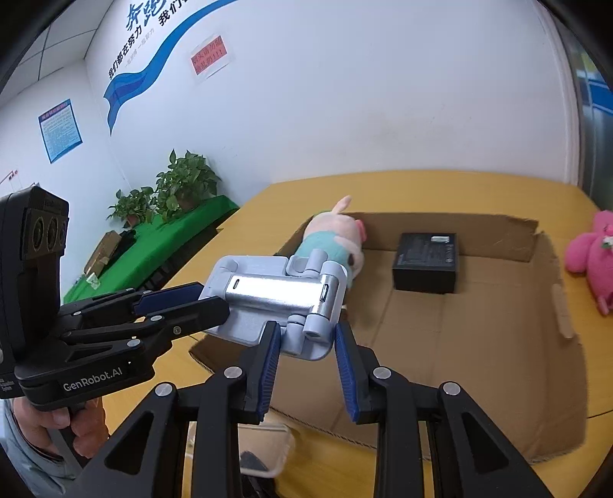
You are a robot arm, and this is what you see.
The surface at x=395, y=302 and the green-covered table at x=153, y=238: how much farther off is the second one?
Answer:
Around 0.764 m
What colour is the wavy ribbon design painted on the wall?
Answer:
The wavy ribbon design is blue.
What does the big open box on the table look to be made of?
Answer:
It seems to be made of brown cardboard.
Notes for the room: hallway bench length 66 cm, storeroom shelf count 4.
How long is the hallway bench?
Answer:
66 cm
the depth at the surface at x=172, y=223?
Answer:
Around 1.158 m
which of the surface at x=194, y=367 and the surface at x=320, y=355 does the camera see from farther away
Answer:
The surface at x=194, y=367
Let me know the depth of the surface at x=236, y=155.
Answer:
Around 1.021 m
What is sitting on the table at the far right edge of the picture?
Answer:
A pink plush toy.
